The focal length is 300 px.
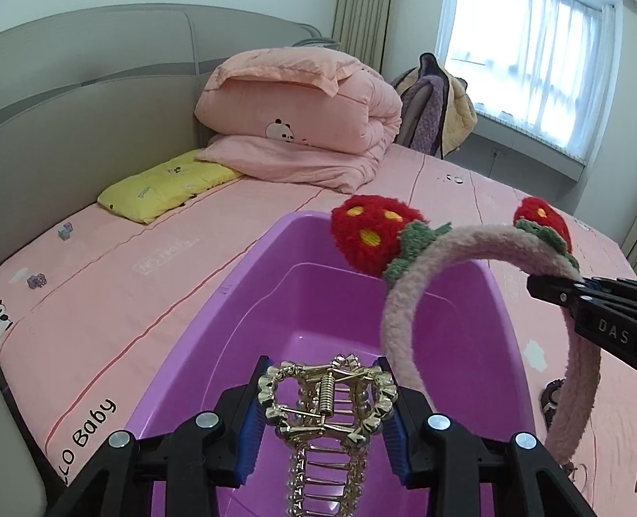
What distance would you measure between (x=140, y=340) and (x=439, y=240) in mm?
422

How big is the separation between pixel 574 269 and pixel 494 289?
0.138 metres

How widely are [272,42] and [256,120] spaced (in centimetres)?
71.4

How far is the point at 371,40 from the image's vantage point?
178.1 cm

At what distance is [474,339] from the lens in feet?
0.911

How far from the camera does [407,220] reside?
0.586 feet

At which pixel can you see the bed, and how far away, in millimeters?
(127, 274), 493 millimeters

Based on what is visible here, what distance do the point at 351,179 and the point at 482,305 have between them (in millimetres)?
673

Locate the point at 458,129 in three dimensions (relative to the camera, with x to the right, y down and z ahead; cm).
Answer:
(86.1, -82.5, 160.9)

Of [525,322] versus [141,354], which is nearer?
[141,354]

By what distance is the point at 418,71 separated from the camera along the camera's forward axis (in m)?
1.360

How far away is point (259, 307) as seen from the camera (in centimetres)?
29.6

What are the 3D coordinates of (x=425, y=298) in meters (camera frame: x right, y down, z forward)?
(0.137, 0.049, 0.367)

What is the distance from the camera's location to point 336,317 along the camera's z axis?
418 millimetres

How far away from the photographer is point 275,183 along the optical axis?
2.993ft

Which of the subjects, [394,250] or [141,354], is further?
[141,354]

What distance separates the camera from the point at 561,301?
0.465 ft

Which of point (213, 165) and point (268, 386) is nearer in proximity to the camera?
point (268, 386)

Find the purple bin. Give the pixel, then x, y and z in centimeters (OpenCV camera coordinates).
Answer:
(244, 298), at (-6.5, 3.5, 25.9)
